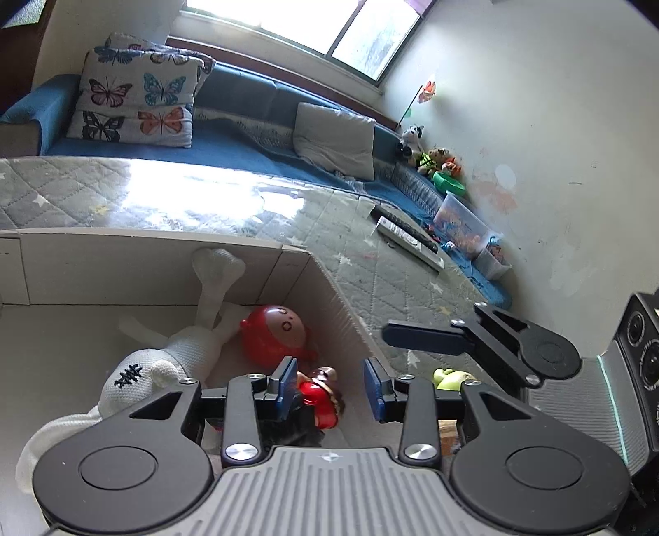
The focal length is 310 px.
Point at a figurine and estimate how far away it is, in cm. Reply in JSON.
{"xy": [275, 334], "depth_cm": 21.3}
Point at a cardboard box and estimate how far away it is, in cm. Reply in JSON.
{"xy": [76, 280], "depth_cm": 16.8}
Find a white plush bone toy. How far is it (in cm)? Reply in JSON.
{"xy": [190, 352], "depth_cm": 17.8}
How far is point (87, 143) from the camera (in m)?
0.861
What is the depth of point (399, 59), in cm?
242.8
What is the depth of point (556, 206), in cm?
160.1
